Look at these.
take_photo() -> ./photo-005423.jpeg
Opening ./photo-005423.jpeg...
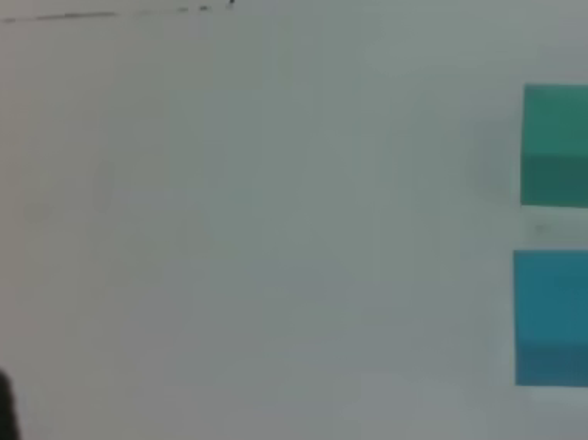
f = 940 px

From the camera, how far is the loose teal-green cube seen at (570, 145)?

39.4 cm.

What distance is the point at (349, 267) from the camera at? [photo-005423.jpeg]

41.8 cm.

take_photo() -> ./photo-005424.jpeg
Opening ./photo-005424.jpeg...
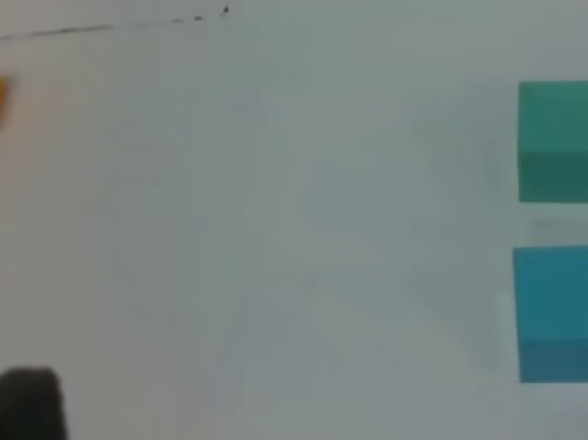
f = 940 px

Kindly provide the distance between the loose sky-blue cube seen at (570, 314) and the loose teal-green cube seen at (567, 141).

8.5 cm.

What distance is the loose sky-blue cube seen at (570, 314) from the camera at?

34.8 cm.

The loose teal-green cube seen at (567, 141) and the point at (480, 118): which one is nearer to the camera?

The loose teal-green cube seen at (567, 141).

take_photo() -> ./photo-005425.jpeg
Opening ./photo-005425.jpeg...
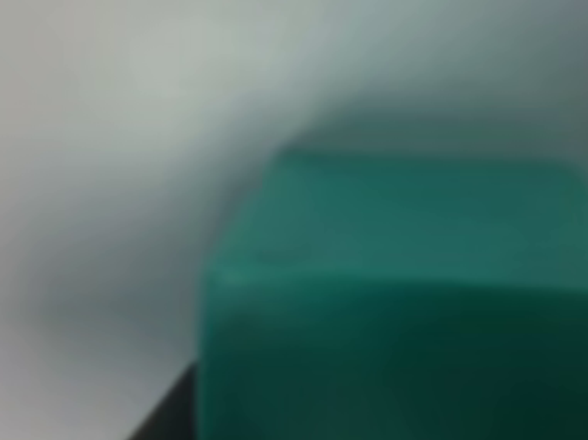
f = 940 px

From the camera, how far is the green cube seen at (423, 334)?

9.0 cm.

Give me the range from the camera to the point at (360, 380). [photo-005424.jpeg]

38.8 cm.

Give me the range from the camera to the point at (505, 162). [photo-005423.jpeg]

43.9 cm.

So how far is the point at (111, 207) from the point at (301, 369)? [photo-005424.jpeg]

13.4 cm.

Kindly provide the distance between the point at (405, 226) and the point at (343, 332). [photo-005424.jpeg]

6.0 cm.

